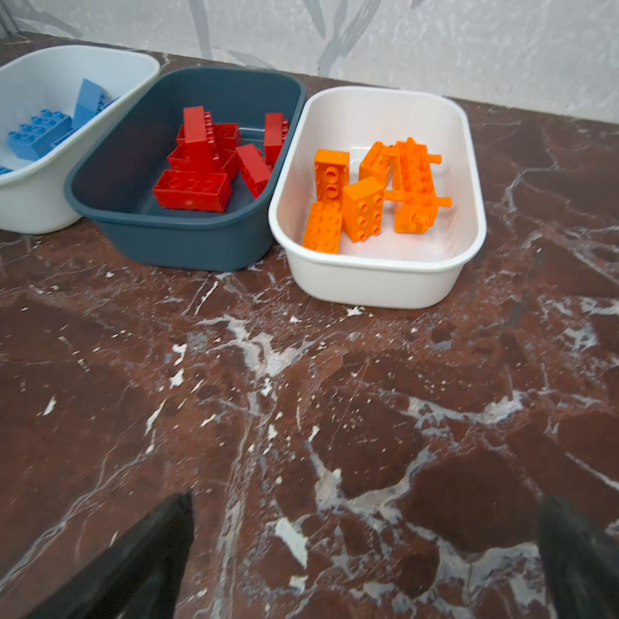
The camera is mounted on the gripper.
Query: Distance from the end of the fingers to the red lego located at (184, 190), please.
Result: 13.8 in.
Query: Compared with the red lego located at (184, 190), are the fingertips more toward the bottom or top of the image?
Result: Bottom.
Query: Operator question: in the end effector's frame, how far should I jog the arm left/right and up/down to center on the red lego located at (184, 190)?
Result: 6.7 in to the left, then 1.3 in up.
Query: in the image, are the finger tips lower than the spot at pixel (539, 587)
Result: No.
